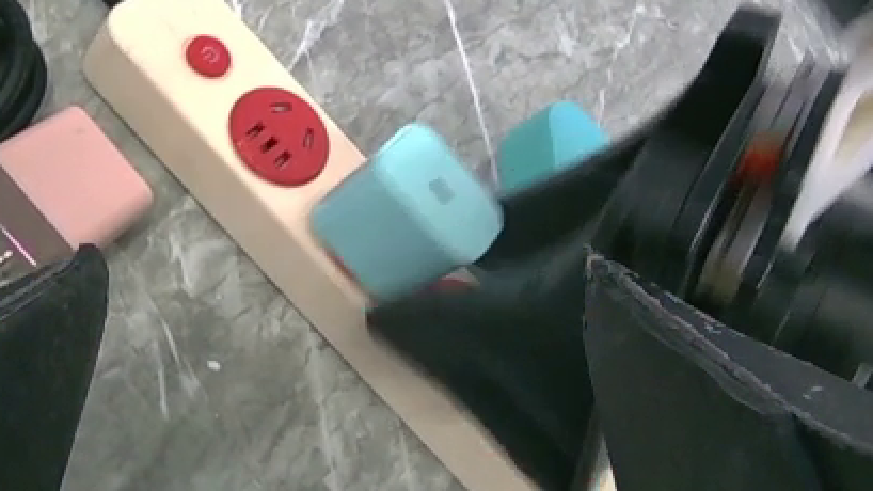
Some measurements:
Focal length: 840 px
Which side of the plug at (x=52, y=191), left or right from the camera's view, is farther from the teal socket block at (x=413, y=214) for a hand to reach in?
Left
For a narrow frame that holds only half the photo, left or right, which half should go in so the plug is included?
Left
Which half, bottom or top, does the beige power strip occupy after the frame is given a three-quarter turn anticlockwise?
Top
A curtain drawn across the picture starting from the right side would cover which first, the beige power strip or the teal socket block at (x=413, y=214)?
The teal socket block
